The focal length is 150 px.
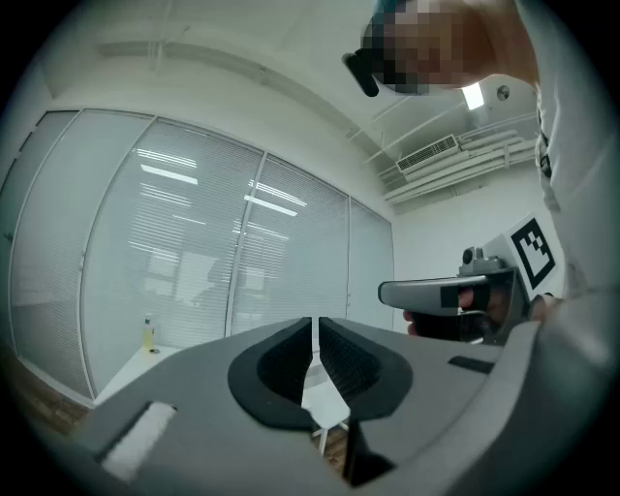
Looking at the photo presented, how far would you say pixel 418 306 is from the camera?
0.10 meters

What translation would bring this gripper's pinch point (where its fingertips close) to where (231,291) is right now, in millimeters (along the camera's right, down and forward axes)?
(-537, 236, 766)

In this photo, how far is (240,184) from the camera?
3.406ft

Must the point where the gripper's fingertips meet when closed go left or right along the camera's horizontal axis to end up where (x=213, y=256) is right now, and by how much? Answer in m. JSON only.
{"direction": "left", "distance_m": 0.658}

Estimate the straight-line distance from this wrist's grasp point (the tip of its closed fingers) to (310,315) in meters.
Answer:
1.21

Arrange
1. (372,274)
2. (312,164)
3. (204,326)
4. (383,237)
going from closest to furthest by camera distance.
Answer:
(204,326)
(312,164)
(372,274)
(383,237)

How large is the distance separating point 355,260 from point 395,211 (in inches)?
64.63

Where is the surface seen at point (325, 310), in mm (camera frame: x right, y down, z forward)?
(128, 585, 1288)

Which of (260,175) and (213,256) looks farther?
(260,175)

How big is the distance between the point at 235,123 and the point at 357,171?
5.650 feet

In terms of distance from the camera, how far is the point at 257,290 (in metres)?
1.00

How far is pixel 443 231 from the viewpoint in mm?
1788

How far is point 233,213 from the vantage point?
98.5 cm

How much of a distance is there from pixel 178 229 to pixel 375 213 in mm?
2285

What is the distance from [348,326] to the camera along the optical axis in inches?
3.32

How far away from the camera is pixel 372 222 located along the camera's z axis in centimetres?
197.7

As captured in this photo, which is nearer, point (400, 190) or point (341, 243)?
point (341, 243)

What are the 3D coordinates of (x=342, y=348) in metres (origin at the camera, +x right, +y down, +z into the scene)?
(0.018, 0.060, 0.075)

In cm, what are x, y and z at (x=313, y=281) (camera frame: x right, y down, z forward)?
(2.0, 30.1, 127.0)

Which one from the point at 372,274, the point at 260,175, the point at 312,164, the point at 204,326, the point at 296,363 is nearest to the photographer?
the point at 296,363

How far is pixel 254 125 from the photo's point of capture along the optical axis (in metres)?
1.16

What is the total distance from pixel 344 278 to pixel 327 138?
1.89 meters

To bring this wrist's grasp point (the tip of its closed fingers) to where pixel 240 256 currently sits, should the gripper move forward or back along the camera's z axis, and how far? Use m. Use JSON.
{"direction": "forward", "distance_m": 0.860}

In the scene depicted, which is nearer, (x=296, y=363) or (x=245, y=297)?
(x=296, y=363)

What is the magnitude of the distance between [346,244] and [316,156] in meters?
1.10

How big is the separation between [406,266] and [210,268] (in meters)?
2.52

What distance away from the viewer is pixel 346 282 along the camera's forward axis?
1.49 m
